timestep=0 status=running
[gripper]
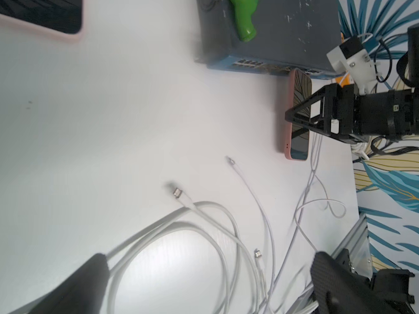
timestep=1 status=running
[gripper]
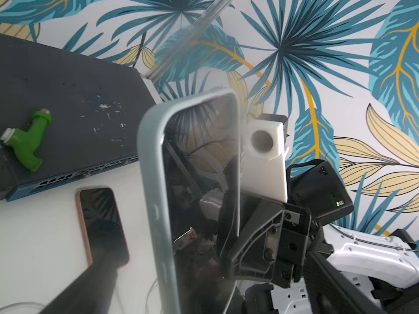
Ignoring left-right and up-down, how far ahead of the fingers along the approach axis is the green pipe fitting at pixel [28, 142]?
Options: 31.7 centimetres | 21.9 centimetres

21.9 centimetres

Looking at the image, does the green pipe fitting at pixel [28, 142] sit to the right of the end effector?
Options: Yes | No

No

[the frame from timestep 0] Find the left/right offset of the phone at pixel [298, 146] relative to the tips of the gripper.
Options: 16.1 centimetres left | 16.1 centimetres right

16.1 centimetres right

